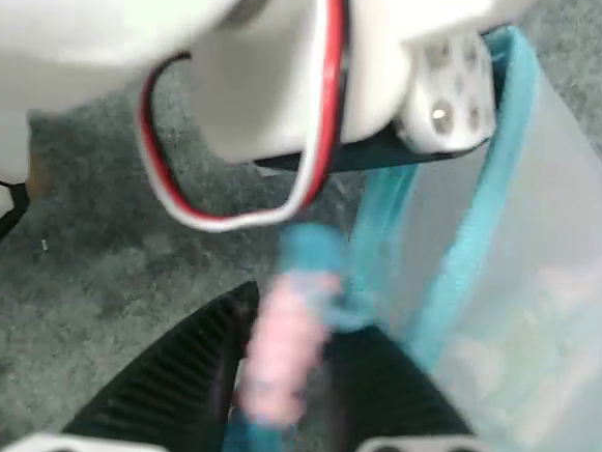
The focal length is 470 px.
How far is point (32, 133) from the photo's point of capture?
201 mm

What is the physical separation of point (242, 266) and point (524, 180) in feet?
0.512

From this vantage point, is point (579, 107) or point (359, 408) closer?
point (359, 408)

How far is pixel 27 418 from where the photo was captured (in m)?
0.199

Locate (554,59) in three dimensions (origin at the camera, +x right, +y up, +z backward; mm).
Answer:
(143, 94, -265)

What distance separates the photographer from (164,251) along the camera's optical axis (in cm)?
21.2

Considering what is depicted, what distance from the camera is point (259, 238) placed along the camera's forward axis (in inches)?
8.73

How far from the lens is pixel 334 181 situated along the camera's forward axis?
0.231 metres

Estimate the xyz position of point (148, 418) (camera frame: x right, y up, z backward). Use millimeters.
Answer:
(-27, -35, -84)

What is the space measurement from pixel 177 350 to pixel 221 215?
0.120m

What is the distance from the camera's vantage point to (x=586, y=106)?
26.8cm

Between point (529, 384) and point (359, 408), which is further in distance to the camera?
point (529, 384)

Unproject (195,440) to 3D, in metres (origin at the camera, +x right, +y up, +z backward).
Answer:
(-0.019, -0.038, -0.083)

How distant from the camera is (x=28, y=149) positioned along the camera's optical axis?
0.198m

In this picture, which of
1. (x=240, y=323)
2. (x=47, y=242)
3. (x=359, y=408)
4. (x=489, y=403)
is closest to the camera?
(x=359, y=408)

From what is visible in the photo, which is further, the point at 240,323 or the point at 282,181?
the point at 282,181

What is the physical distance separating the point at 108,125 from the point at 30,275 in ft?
0.237

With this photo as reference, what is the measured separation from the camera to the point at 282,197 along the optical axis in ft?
0.735

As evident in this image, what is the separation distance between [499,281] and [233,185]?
147 mm

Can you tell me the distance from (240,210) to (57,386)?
109 millimetres

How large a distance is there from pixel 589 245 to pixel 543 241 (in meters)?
0.032

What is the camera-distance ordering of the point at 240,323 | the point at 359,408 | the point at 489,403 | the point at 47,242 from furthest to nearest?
the point at 489,403 → the point at 47,242 → the point at 240,323 → the point at 359,408

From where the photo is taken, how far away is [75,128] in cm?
20.5
